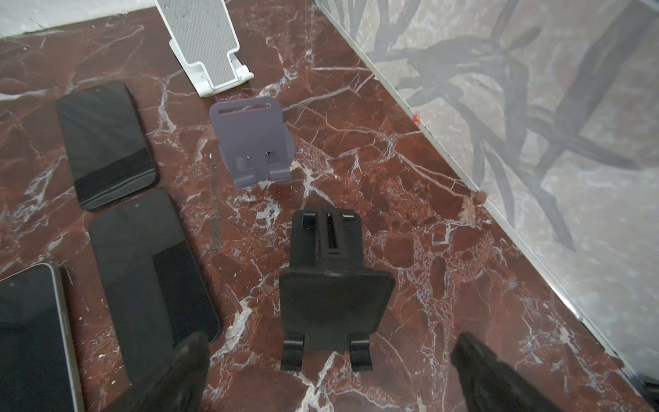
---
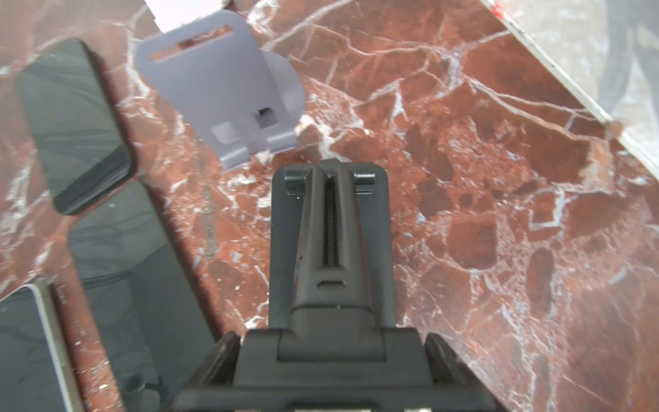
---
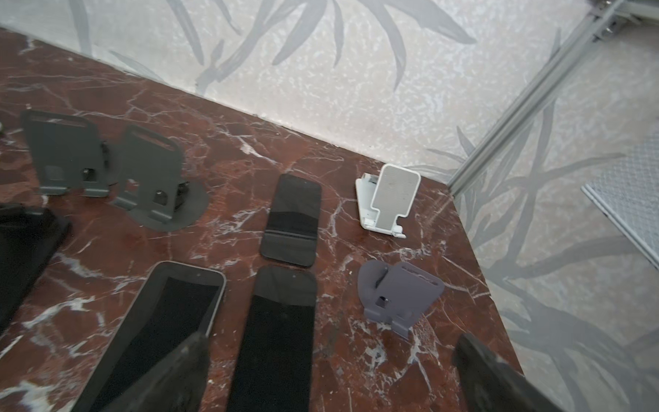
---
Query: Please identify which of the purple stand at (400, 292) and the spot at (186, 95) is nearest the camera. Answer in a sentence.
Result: In the comparison between the purple stand at (400, 292) and the spot at (186, 95), the closer to the camera is the purple stand at (400, 292).
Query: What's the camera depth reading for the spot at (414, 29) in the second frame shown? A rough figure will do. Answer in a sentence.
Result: The spot at (414, 29) in the second frame shown is at a depth of 199 mm.
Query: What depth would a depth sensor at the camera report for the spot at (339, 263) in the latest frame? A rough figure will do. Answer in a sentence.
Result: Looking through the camera, the spot at (339, 263) in the latest frame is about 342 mm away.
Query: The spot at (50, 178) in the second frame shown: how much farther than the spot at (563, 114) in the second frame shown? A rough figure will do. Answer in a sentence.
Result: Relative to the spot at (563, 114) in the second frame shown, the spot at (50, 178) in the second frame shown is further back by 31 mm.
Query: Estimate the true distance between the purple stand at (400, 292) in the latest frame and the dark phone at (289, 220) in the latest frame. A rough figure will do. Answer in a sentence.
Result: The dark phone at (289, 220) in the latest frame lies at a distance from the purple stand at (400, 292) in the latest frame of about 168 mm.
